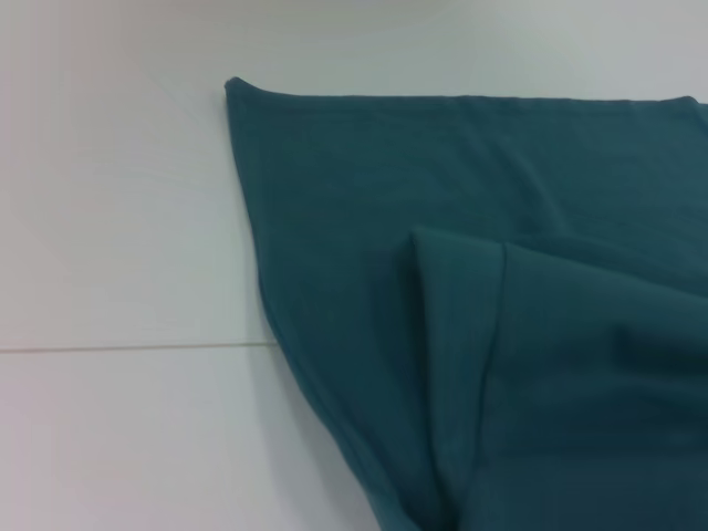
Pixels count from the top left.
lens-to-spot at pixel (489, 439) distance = 269 mm
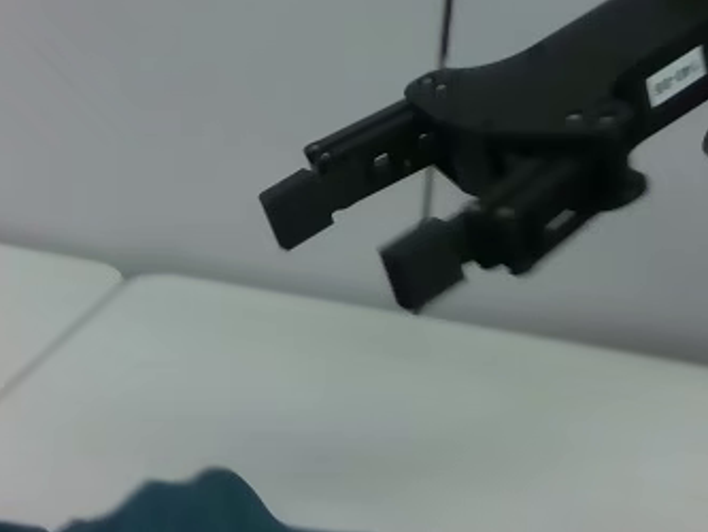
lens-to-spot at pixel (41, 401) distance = 684 mm
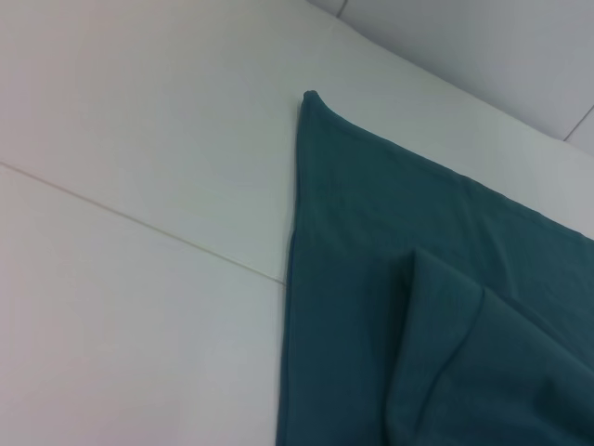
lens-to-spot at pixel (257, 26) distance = 637 mm
